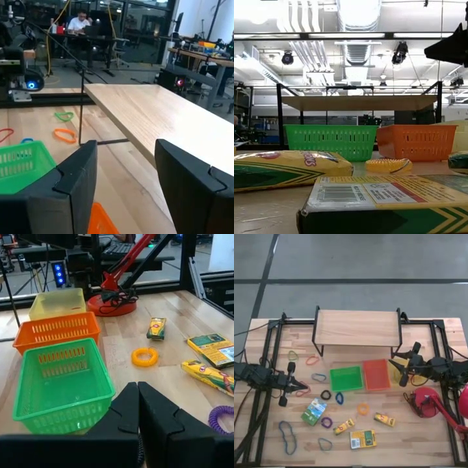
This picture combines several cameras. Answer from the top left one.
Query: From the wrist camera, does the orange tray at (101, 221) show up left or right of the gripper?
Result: Left
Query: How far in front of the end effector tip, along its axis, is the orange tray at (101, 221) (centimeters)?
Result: ~10.1 centimeters
